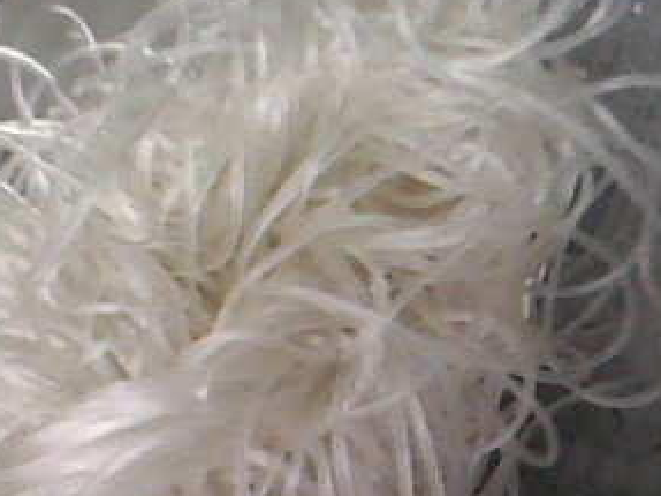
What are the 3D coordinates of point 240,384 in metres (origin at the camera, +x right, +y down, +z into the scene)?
(-0.015, 0.023, 0.188)

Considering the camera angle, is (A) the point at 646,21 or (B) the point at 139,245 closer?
(B) the point at 139,245

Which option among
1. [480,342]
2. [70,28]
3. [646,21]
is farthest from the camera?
[646,21]

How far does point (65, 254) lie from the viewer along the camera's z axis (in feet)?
0.65

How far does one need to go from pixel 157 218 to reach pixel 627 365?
14.6 centimetres

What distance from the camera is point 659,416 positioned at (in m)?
0.29

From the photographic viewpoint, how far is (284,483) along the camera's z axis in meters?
0.19

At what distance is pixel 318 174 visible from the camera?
19.9 centimetres

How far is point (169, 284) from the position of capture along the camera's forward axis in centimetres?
19.3

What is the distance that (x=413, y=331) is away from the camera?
19.9 centimetres

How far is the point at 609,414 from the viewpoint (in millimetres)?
290

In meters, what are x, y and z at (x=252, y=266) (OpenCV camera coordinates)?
(-0.013, 0.003, 0.195)

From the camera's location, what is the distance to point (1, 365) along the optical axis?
191 millimetres

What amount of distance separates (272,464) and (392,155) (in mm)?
57

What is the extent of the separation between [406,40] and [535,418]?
115mm

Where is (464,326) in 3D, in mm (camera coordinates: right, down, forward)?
(24, 14, 205)

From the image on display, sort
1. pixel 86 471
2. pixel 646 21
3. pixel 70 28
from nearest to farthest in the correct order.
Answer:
1. pixel 86 471
2. pixel 70 28
3. pixel 646 21

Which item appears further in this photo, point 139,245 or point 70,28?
point 70,28

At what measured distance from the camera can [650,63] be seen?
31.6 centimetres

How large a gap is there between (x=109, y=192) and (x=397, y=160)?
0.170 ft

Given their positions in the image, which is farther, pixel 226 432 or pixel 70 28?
pixel 70 28

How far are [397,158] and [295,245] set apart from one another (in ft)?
0.08
